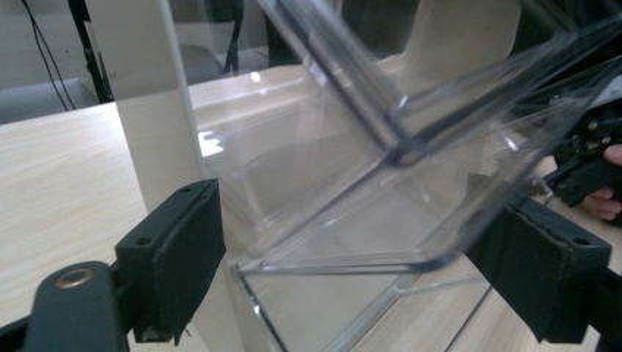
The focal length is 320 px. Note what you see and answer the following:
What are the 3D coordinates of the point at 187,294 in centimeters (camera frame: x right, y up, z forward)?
(-3.0, -2.8, 7.6)

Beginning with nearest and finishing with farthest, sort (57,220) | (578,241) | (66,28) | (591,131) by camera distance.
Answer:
(578,241)
(57,220)
(591,131)
(66,28)

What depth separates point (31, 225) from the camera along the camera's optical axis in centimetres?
26.7

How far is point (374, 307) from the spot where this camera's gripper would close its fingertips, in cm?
17.1

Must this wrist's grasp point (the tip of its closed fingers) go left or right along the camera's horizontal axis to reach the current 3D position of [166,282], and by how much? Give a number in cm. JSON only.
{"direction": "left", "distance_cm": 4.0}

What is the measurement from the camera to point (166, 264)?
66 mm

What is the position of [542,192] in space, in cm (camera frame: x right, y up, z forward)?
(24.8, -1.8, 33.9)

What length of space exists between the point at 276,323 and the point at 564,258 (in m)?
0.205

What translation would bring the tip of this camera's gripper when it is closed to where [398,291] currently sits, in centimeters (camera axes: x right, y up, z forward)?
(6.2, -8.8, 14.9)

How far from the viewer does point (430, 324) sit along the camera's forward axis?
245 millimetres

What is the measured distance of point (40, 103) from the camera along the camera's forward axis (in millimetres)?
1246

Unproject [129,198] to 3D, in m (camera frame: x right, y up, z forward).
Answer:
(-0.173, -0.021, 0.303)

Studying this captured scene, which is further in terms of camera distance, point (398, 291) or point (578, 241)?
point (398, 291)

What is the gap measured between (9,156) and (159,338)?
387mm

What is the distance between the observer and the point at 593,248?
61mm

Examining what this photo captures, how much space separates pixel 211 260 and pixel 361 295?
0.633 ft

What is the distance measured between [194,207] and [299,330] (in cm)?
18.2

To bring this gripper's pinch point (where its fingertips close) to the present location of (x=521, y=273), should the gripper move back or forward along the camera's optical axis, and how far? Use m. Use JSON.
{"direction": "back", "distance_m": 0.041}

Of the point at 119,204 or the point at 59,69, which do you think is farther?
the point at 59,69

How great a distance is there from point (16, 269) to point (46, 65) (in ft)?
4.715

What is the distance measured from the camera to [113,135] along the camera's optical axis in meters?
0.376

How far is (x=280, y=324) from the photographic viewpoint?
0.230 metres

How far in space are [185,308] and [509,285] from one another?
0.255ft

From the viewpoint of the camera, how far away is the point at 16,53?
121.2 centimetres

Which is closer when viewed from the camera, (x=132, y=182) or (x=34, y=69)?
(x=132, y=182)

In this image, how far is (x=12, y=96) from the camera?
49.34 inches

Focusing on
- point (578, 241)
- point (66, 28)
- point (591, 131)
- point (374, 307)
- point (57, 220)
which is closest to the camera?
point (578, 241)
